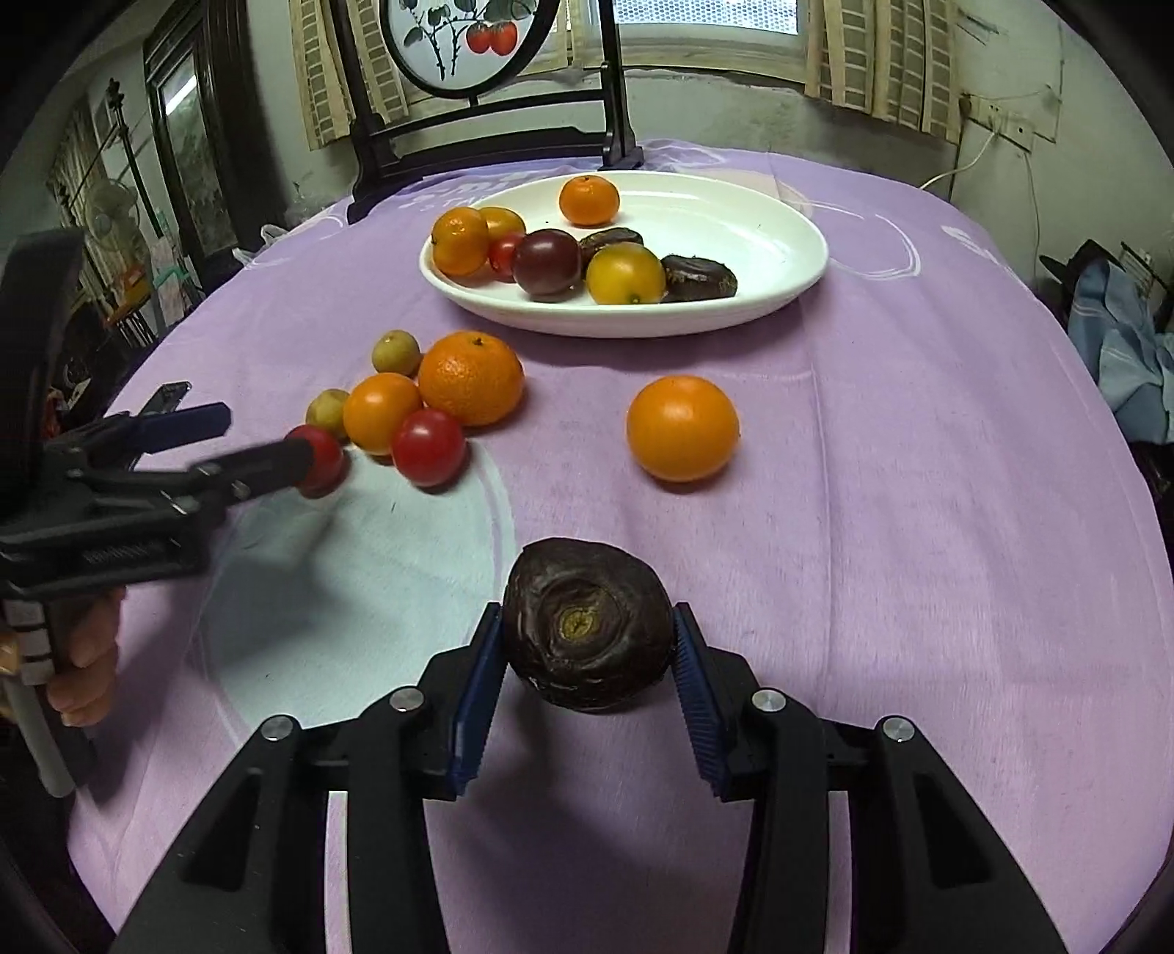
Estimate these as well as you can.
- quick depth q: does the white oval plate at (777, 213) need to go farther from the cam or closer to the cam to get to the lone orange at (682, 428)?
- closer
- If someone dragged the white oval plate at (777, 213) to the dark wrinkled fruit at (587, 624), would that drag bring the object closer to the camera or farther from it?
- closer
- Where the dark wrinkled fruit at (587, 624) is the reference, is the white oval plate at (777, 213) right or left of it in the photo?
- right
- In the camera image, is the dark wrinkled fruit at (587, 624) up or down from the white oval plate at (777, 213)?
- down
